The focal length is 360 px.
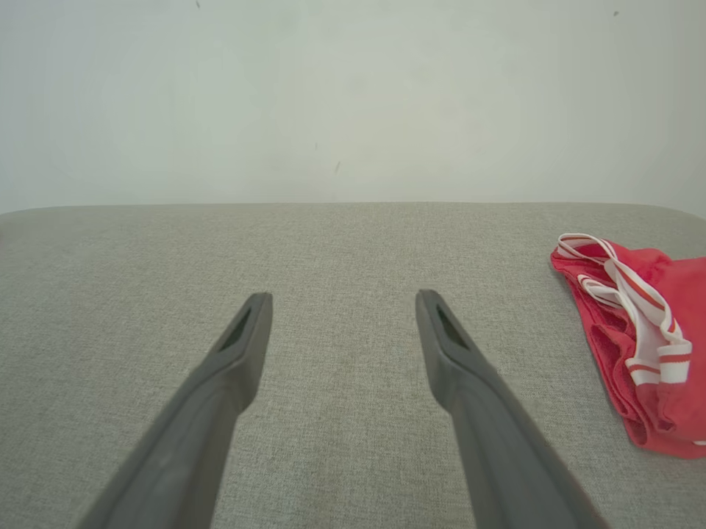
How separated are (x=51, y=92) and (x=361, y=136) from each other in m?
0.56

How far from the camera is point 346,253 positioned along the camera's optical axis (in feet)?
1.11

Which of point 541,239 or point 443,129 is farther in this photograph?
point 443,129

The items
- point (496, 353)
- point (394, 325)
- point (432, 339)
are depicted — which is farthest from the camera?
point (394, 325)

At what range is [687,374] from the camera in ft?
0.52

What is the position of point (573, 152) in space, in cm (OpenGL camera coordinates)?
(33.6, 17.1, -55.2)

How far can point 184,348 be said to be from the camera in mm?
249

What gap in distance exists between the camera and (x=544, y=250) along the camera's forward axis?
331 millimetres

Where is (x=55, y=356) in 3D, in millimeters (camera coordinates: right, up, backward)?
(-215, -66, -252)

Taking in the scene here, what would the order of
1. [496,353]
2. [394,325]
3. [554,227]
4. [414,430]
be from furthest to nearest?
[554,227], [394,325], [496,353], [414,430]

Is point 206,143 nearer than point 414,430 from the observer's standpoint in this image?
No

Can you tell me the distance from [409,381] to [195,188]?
61.6 cm

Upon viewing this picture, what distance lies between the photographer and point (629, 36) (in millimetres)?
473

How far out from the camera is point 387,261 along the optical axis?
322mm

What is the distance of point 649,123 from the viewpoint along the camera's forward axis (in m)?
0.51

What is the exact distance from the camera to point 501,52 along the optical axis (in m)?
0.51

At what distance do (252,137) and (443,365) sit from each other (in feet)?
2.03

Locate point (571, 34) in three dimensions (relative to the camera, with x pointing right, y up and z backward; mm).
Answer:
(289, 306, -484)

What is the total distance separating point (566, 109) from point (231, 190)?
0.56m

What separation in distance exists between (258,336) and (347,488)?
12.2 cm

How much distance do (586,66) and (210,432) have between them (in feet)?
2.07

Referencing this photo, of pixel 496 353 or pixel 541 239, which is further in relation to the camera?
pixel 541 239

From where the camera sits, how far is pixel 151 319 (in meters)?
0.28
